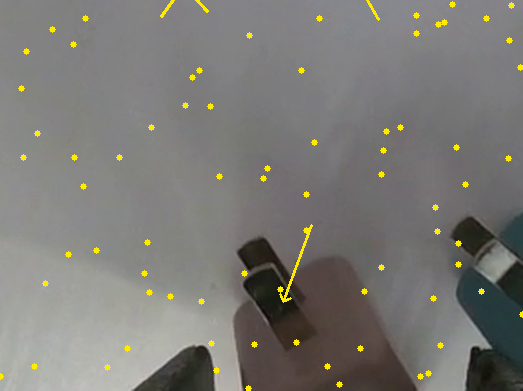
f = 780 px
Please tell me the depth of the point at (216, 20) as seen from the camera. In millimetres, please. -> Roughly 142 mm.
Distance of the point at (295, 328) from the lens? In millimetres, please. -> Roughly 126 mm.
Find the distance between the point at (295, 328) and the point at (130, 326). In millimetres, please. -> Roughly 46 mm.
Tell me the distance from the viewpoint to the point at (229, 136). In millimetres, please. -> Roughly 149 mm.
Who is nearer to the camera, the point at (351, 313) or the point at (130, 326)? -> The point at (351, 313).
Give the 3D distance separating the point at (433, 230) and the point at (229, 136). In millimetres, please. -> Roughly 46 mm.
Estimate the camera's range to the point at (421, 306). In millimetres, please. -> Roughly 163 mm.
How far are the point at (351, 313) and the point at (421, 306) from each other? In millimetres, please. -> Roughly 45 mm.
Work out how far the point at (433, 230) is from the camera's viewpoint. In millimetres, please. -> Roughly 158 mm.
